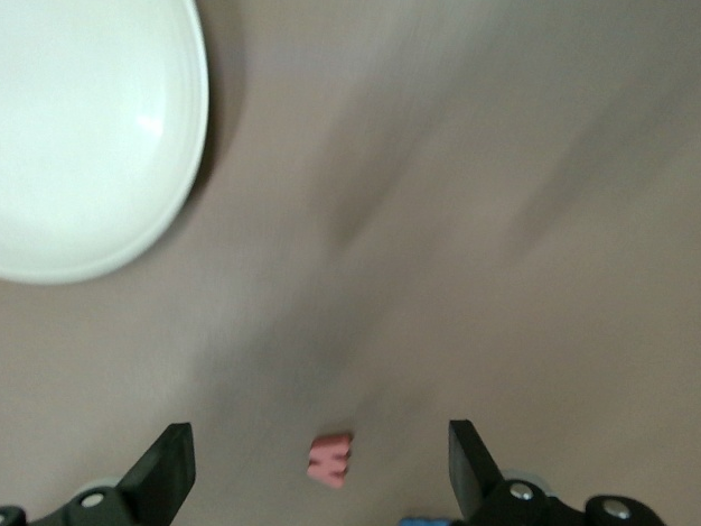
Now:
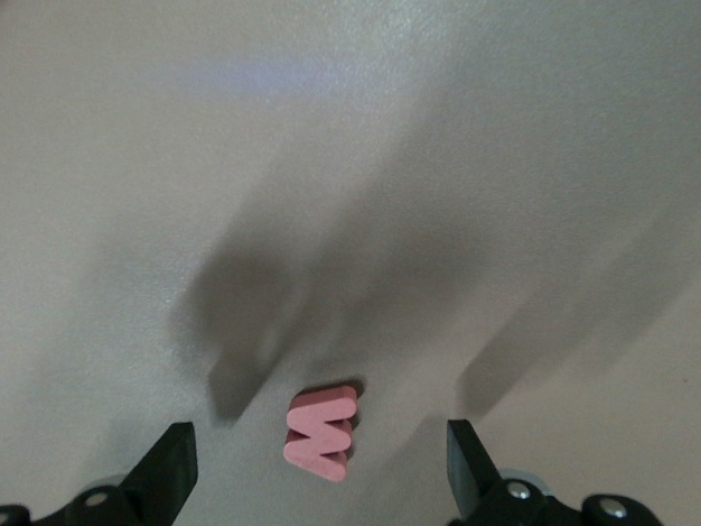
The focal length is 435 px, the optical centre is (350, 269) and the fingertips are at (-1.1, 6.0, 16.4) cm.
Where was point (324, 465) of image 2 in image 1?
[330, 480]
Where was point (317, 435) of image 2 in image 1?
[327, 463]
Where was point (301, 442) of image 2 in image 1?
[317, 467]
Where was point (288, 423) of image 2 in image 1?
[309, 456]
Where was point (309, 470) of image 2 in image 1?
[321, 482]
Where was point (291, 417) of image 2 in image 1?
[312, 453]
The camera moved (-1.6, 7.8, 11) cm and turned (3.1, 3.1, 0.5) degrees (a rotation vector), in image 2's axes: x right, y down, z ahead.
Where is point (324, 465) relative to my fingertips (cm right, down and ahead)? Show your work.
In image 1: (330, 480)
Lens distortion: small
Corrected for the turn = (330, 480) rotated by (-3.1, -3.1, -0.5) degrees = (307, 511)
Disparity in y = 511 − 465 = 46 px
Pixels from centre = 511 − 269 = 242 px
Depth = (focal length × move down − pixels from centre × move ahead) ÷ disparity = (435 × 7.8 − 242 × 11) ÷ 46 = (3393 − 2662) ÷ 46 = 731 ÷ 46 = 15.9 cm
Right of the camera = (x − centre x) × depth ÷ focal length = (324 − 350) × 15.9 ÷ 435 = -1.0 cm
Down from the camera = (y − centre y) × depth ÷ focal length = (465 − 269) × 15.9 ÷ 435 = 7.2 cm
From the fingertips = (right, down, depth) − fingertips = (-1.0, 7.2, 15.9) − (-1.1, 6.0, 16.4) = (0.1, 1.2, -0.5) cm
Between the fingers? maybe
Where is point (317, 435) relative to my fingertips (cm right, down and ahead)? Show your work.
In image 1: (327, 463)
Lens distortion: small
Corrected for the turn = (327, 463) rotated by (-3.1, -3.1, -0.5) degrees = (304, 493)
Disparity in y = 493 − 435 = 58 px
Pixels from centre = 493 − 269 = 224 px
Depth = (focal length × move down − pixels from centre × move ahead) ÷ disparity = (435 × 7.8 − 224 × 11) ÷ 58 = (3393 − 2464) ÷ 58 = 929 ÷ 58 = 16.0 cm
Right of the camera = (x − centre x) × depth ÷ focal length = (317 − 350) × 16.0 ÷ 435 = -1.2 cm
Down from the camera = (y − centre y) × depth ÷ focal length = (435 − 269) × 16.0 ÷ 435 = 6.1 cm
From the fingertips = (right, down, depth) − fingertips = (-1.2, 6.1, 16.0) − (-1.1, 6.0, 16.4) = (-0.1, 0.1, -0.4) cm
Between the fingers? yes
